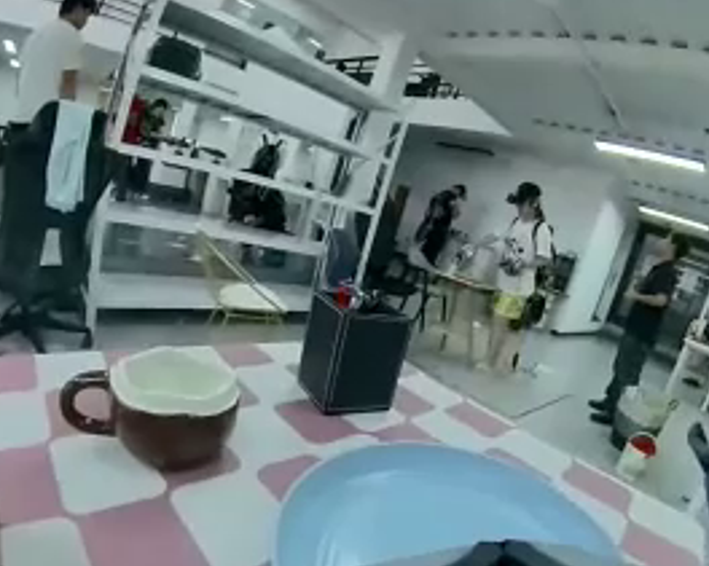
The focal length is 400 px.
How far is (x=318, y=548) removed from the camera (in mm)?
246

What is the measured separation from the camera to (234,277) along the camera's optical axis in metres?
1.938

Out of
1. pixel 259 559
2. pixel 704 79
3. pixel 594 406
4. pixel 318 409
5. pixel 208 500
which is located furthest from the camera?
pixel 594 406

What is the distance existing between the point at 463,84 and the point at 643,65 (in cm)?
206.2

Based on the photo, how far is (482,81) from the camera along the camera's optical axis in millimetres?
4087

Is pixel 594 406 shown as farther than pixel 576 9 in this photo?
Yes

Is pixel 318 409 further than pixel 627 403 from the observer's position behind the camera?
No

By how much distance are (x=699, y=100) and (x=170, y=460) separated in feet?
13.214

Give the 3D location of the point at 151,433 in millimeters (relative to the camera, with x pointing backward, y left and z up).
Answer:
(-286, 150, -101)

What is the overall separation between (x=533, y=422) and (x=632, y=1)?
2932mm

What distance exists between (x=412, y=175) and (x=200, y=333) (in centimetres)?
419.7

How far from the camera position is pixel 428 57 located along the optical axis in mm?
3860

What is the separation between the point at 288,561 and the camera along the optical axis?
0.725 feet

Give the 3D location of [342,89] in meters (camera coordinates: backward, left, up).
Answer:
(-3.109, 0.147, 1.461)

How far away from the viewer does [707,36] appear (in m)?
1.837

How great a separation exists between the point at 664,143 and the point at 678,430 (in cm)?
317.6

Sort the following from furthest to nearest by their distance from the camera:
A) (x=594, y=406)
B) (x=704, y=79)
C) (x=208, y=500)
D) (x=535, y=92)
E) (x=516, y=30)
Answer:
(x=535, y=92)
(x=516, y=30)
(x=594, y=406)
(x=704, y=79)
(x=208, y=500)

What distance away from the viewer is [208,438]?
0.308 meters

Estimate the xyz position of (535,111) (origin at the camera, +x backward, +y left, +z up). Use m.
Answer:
(-4.296, -1.958, 2.077)

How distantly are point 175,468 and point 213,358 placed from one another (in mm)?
224

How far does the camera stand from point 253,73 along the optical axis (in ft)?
20.742

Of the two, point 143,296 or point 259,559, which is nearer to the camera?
point 259,559

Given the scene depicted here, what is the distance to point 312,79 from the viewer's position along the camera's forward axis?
117.83 inches
